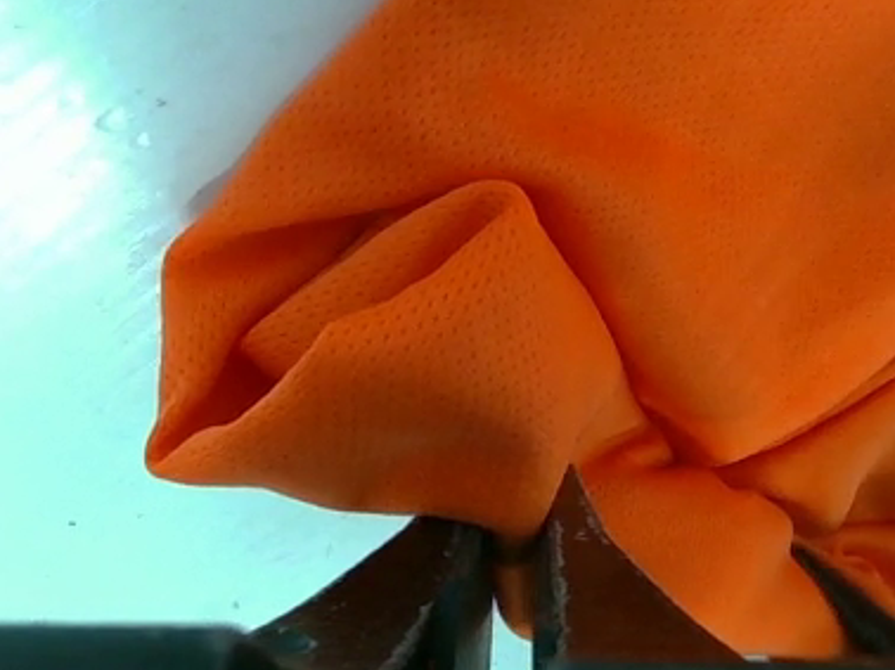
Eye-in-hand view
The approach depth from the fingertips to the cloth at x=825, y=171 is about 1.2 inches.
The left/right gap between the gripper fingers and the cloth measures 1.8 inches to the right.
